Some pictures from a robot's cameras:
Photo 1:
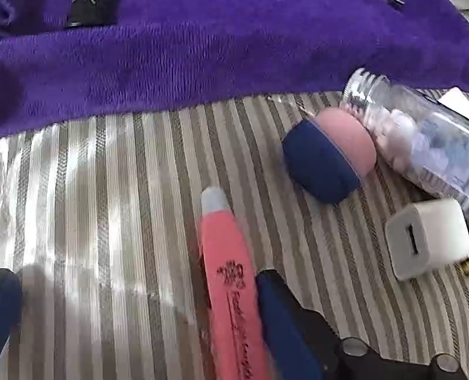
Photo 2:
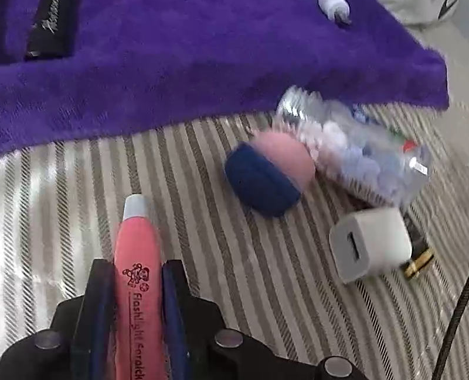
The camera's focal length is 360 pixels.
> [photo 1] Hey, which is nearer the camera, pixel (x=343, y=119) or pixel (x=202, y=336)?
Pixel (x=202, y=336)
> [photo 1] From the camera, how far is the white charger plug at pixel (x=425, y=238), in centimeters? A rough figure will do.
13 cm
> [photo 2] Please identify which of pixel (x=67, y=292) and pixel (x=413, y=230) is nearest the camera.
Pixel (x=67, y=292)
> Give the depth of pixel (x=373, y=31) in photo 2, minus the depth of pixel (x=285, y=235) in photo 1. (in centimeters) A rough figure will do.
15 cm
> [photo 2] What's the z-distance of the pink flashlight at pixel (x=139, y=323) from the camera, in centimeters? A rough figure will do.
10 cm
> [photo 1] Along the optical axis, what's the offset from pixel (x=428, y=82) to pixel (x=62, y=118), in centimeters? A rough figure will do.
-7 cm
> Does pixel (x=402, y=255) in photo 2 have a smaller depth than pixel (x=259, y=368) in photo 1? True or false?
False
